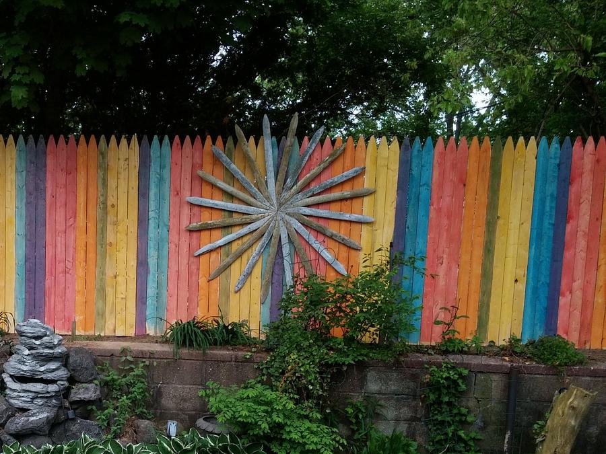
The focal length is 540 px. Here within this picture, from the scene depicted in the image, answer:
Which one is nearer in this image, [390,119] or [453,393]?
[453,393]

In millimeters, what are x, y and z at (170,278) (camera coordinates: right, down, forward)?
(-1229, 482, 4992)

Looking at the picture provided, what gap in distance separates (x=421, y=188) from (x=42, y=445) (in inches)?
146

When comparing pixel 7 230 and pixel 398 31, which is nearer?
pixel 7 230

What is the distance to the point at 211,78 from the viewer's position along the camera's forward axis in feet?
24.9

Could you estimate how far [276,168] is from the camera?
494 centimetres

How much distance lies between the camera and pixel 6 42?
453cm

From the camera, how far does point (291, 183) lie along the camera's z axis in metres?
4.91

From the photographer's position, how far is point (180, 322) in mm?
4906

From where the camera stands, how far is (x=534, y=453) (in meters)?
4.46

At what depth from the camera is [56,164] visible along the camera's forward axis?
4.96 meters

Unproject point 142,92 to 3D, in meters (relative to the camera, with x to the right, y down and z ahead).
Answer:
(-2.17, -1.82, 7.26)

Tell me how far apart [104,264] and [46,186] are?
2.95 ft

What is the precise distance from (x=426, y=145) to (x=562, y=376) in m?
2.24

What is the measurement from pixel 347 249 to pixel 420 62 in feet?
14.3

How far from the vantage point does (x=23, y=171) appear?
4969 mm

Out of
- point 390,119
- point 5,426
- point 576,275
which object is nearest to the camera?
point 5,426

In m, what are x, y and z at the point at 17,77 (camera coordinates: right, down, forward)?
(-2.38, -1.25, 4.48)

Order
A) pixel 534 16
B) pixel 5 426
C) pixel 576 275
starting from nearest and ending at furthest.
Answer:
pixel 5 426, pixel 576 275, pixel 534 16

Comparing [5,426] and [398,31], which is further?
[398,31]

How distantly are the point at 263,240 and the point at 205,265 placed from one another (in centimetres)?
60

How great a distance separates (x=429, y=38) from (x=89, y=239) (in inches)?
259

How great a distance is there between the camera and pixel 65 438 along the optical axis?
418 centimetres
